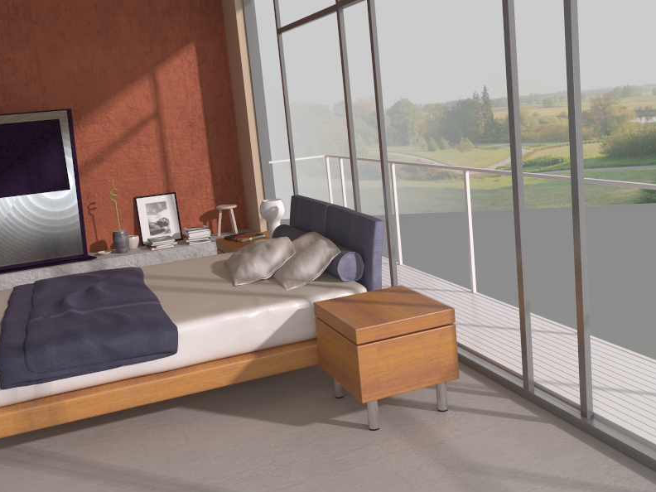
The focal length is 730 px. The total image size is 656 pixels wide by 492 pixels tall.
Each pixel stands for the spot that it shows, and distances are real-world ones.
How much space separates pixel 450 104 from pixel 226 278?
796 inches

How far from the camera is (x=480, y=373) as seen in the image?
4376 mm

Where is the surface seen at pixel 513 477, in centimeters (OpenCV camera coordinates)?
(81, 101, 319)

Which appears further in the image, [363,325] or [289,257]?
[289,257]

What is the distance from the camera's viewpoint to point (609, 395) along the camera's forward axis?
3714mm

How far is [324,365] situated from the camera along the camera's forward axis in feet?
13.8

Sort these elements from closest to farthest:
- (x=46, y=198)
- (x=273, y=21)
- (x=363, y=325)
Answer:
(x=363, y=325), (x=46, y=198), (x=273, y=21)

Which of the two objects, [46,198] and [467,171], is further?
[46,198]

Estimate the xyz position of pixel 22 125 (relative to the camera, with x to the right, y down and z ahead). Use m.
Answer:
(-3.08, -1.22, 7.55)

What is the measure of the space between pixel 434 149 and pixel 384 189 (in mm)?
19646

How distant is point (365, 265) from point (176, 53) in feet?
15.8

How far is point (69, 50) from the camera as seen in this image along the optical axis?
7.95 metres

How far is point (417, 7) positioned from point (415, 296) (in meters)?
21.3

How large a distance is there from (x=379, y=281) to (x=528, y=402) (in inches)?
45.4

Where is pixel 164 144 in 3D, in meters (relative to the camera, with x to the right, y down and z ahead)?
(-1.86, -1.16, 8.45)

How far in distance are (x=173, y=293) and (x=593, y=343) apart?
2642 mm

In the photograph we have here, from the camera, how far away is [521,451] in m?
3.40

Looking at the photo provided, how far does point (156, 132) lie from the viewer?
27.5 ft

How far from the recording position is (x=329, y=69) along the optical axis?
25.1 m

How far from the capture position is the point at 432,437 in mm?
3640

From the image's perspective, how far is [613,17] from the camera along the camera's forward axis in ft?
71.7

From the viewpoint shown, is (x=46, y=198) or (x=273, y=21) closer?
(x=46, y=198)

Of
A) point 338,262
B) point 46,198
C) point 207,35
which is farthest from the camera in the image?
point 207,35
